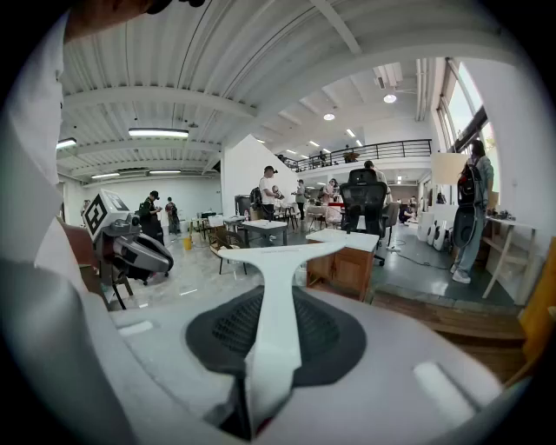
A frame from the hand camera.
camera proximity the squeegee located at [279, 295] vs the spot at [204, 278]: The squeegee located at [279, 295]
